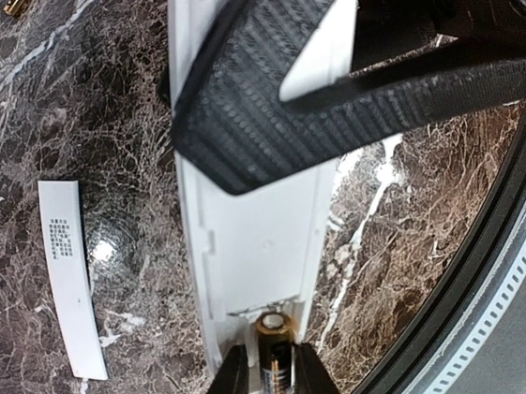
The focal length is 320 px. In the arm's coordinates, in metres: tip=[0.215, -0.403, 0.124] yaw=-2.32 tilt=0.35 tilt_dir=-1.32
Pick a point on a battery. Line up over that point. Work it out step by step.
Battery: pixel (273, 326)
Going straight down, the gripper lands at: (236, 252)
Offset right in the picture ≈ -0.002 m
Offset up in the picture ≈ 0.018 m (as if seen from straight overhead; perspective puts the point's pixel below the landing spot)
Picture right, in the arm's axes = (cos(yaw), sin(yaw)) = (cos(-2.32), sin(-2.32)) = (-0.681, -0.732)
Picture up, in the arm's axes = (-sin(yaw), cos(yaw)) = (0.732, -0.681)
Move = offset right * picture right + offset up * picture up = -0.002 * (-0.681, -0.732) + 0.018 * (0.732, -0.681) = (0.015, -0.011) m
New position = tip + move = (0.215, -0.403) + (0.015, -0.011) = (0.230, -0.414) m
Length of the move = sqrt(0.015^2 + (-0.011)^2) = 0.019 m
Lined up before the move (within 0.02 m)? 0.019 < 0.02, so yes
